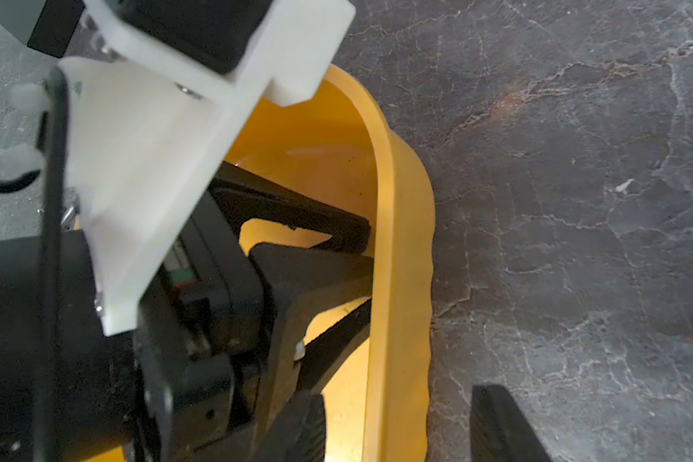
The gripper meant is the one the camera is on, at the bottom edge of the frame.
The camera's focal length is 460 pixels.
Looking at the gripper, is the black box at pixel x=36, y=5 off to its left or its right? left
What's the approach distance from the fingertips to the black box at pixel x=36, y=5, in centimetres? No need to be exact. 32 centimetres
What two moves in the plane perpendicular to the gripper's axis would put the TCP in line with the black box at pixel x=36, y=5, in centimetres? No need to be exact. left by 29 centimetres and up by 3 centimetres
